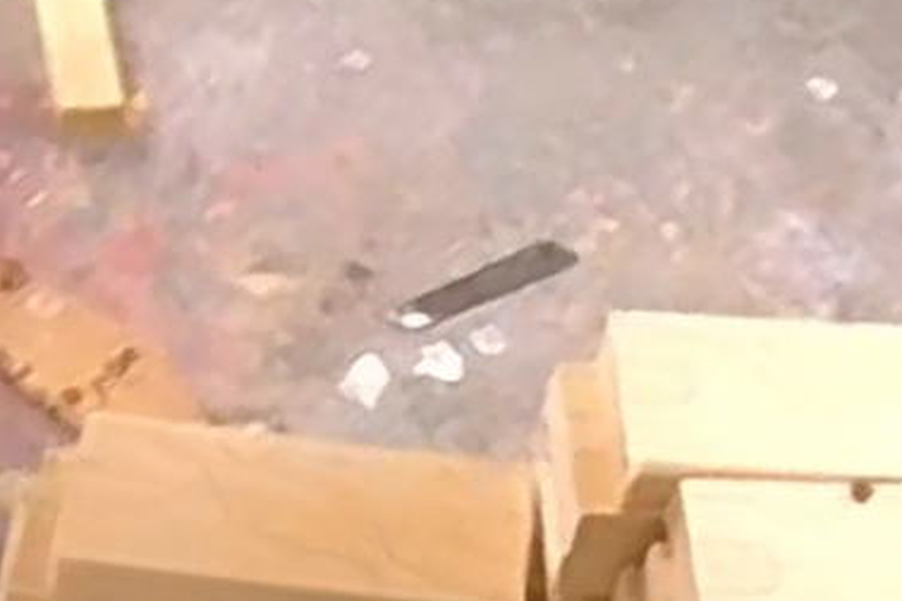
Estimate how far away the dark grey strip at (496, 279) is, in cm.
91.4
